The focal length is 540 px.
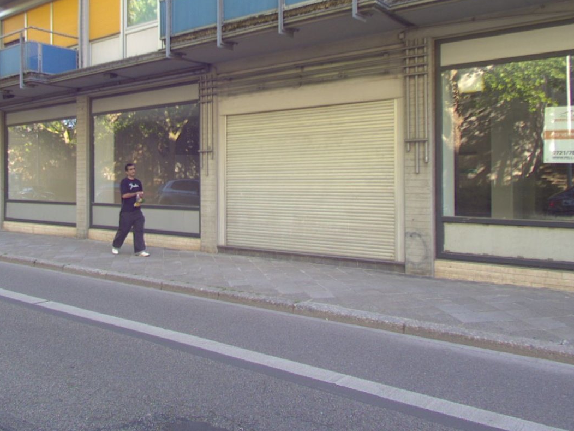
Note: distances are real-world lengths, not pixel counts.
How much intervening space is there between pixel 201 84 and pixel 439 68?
4.38 meters

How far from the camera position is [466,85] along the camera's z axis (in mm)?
9835

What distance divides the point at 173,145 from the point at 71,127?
244 inches

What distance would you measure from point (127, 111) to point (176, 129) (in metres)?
8.59

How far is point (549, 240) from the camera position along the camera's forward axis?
25.2ft

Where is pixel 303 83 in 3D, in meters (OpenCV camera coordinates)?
(0.26, -2.19, 9.32)

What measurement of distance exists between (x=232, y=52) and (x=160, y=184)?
11.5 metres

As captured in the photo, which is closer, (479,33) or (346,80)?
(479,33)

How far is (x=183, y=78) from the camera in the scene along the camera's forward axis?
34.7 feet

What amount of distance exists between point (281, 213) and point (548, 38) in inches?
182

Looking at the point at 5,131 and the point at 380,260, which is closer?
the point at 380,260

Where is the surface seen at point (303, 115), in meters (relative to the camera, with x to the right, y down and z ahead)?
(0.26, -1.66, 9.42)

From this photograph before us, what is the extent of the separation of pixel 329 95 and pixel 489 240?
3173mm

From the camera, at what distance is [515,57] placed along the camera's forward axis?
7696 millimetres

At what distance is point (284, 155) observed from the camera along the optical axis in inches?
380

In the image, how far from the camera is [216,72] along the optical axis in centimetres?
1017

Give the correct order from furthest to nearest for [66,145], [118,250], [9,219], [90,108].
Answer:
1. [66,145]
2. [9,219]
3. [90,108]
4. [118,250]

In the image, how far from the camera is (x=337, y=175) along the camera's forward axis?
30.0 ft

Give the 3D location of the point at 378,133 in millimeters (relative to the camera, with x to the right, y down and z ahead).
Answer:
(1390, -1244, 8744)

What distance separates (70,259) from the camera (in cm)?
989

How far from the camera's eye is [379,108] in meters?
8.71

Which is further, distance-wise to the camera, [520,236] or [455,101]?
[455,101]

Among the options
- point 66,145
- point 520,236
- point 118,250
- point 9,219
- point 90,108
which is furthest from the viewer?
point 66,145
